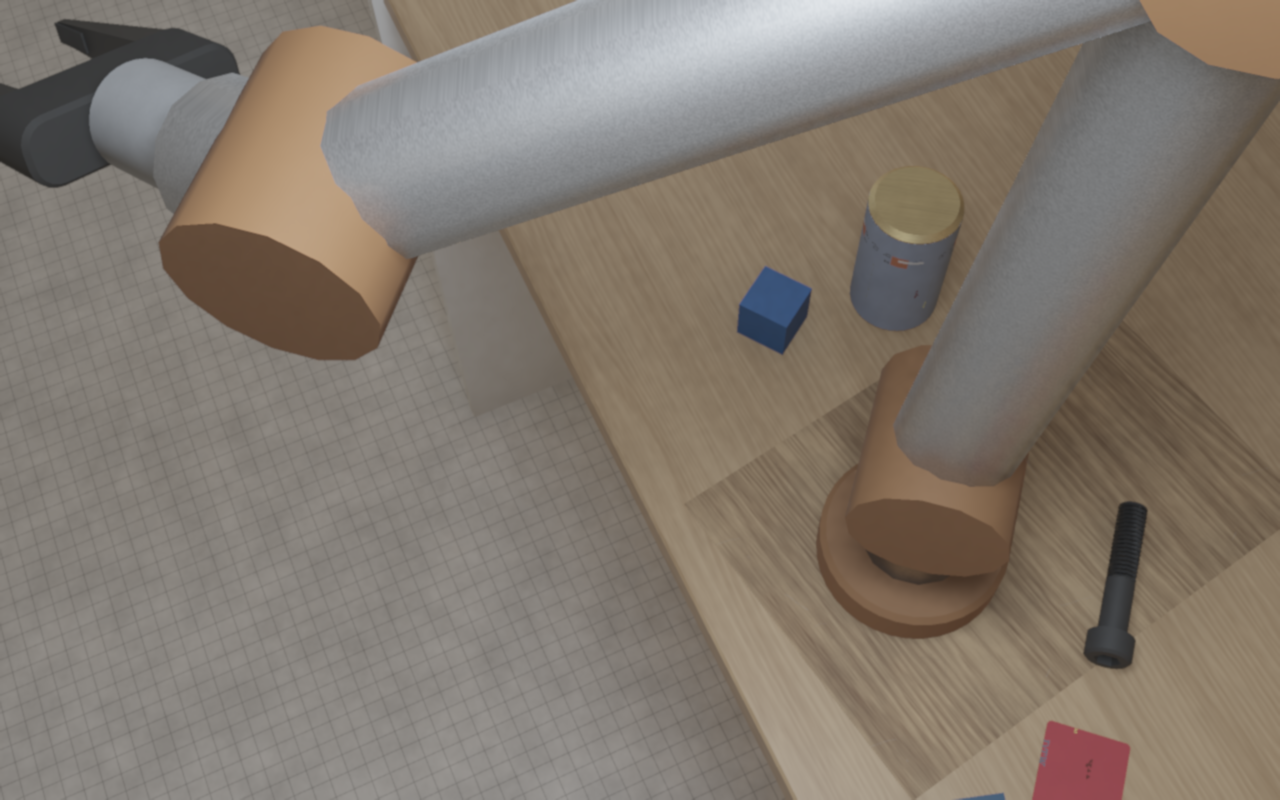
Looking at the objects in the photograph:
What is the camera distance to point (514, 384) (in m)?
1.937

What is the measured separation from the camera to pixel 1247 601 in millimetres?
971

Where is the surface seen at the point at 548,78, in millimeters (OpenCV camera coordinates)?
(-34, -119, 529)

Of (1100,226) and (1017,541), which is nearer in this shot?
(1100,226)

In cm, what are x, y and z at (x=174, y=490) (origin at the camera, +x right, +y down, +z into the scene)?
(-62.2, 12.1, 191.8)

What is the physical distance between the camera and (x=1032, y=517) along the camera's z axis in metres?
1.003

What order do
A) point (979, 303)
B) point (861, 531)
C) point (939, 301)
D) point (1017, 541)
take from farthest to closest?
point (939, 301) → point (1017, 541) → point (861, 531) → point (979, 303)

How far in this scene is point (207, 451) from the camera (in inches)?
76.57

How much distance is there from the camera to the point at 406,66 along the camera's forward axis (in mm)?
602

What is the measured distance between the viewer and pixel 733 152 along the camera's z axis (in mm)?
537

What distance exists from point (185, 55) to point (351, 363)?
131.6 centimetres

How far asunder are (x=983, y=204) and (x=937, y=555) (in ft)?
1.250

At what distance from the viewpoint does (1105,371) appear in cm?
105.8

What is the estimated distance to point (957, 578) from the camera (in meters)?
0.945

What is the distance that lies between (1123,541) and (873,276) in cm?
25.0

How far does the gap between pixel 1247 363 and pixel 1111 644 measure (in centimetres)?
27.0

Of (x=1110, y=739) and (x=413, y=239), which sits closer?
(x=413, y=239)

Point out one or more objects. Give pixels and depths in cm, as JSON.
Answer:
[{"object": "block", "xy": [773, 310], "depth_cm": 104.2}]
